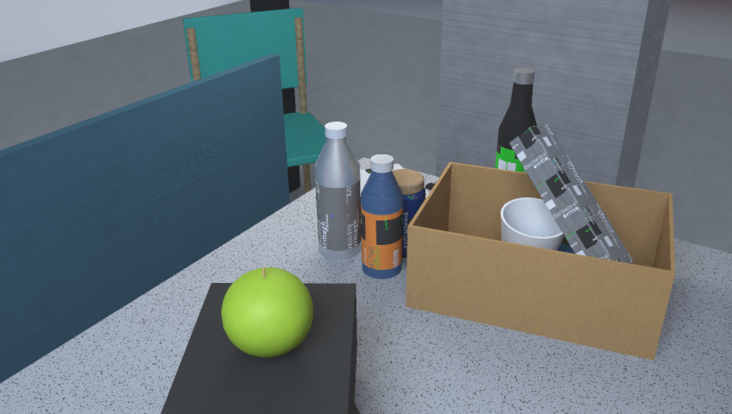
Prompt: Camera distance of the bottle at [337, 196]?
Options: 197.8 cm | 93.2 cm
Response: 93.2 cm

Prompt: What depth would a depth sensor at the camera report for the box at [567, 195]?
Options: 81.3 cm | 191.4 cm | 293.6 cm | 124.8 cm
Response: 81.3 cm

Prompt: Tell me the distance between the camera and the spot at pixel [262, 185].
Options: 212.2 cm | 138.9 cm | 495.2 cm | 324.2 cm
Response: 138.9 cm

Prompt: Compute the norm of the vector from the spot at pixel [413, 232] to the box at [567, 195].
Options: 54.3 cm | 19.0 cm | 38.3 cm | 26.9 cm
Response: 19.0 cm

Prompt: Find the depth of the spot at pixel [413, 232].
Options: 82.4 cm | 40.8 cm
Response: 82.4 cm

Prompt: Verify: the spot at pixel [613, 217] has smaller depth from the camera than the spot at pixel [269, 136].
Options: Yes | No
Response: Yes

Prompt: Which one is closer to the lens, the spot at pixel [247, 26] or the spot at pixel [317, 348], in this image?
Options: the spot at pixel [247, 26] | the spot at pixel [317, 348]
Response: the spot at pixel [317, 348]

